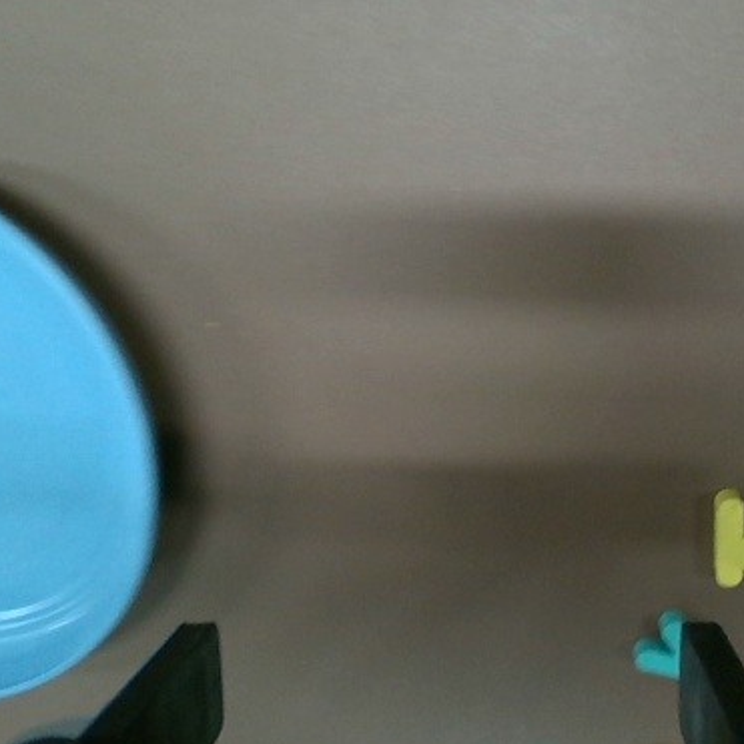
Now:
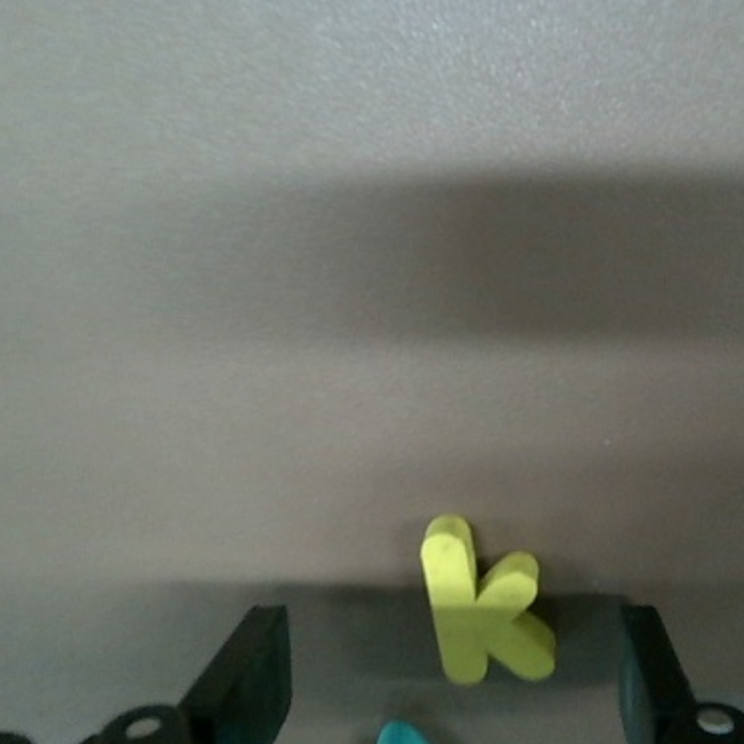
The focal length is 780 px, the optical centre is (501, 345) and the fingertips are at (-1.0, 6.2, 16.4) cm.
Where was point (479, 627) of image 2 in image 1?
[741, 552]
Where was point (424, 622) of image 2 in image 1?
[707, 546]
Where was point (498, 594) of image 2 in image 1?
out of view
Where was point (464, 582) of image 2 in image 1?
[739, 527]
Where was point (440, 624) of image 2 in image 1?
[718, 549]
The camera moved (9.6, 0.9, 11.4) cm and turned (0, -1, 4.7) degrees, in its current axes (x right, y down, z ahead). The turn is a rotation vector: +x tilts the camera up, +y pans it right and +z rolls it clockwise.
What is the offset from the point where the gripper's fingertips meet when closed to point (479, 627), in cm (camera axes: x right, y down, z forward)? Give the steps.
Match in image 1: (741, 552)
Lens distortion: small
With the camera's turn undone = (741, 552) rotated by (0, 1, -4.7) degrees = (772, 532)
Disparity in x = 772 − 479 = 293 px
Pixels from centre = 772 − 501 = 271 px
Depth = (focal length × move right − pixels from centre × move ahead) / disparity = (780 × 9.6 − 271 × 11.4) / 293 = (7488 − 3089.4) / 293 = 4398.6 / 293 = 15.0 cm
Right of the camera = (x − centre x) × depth / focal length = (479 − 501) × 15.0 / 780 = -0.4 cm
Down from the camera = (y − centre y) × depth / focal length = (627 − 345) × 15.0 / 780 = 5.4 cm
From the fingertips = (right, down, depth) − fingertips = (-0.4, 5.4, 15.0) − (-1.0, 6.2, 16.4) = (0.6, -0.8, -1.4) cm
Would closing now pinch that exact spot? yes
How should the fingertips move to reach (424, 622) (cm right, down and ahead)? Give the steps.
Match in image 1: (707, 546)
Lens distortion: small
With the camera's turn undone = (707, 546) rotated by (0, 1, -4.7) degrees = (738, 529)
Disparity in x = 738 − 424 = 314 px
Pixels from centre = 738 − 501 = 237 px
Depth = (focal length × move right − pixels from centre × move ahead) / disparity = (780 × 9.6 − 237 × 11.4) / 314 = (7488 − 2701.8) / 314 = 4786.2 / 314 = 15.2 cm
Right of the camera = (x − centre x) × depth / focal length = (424 − 501) × 15.2 / 780 = -1.5 cm
Down from the camera = (y − centre y) × depth / focal length = (622 − 345) × 15.2 / 780 = 5.4 cm
From the fingertips = (right, down, depth) − fingertips = (-1.5, 5.4, 15.2) − (-1.0, 6.2, 16.4) = (-0.5, -0.8, -1.2) cm
Would closing now pinch that exact spot? yes
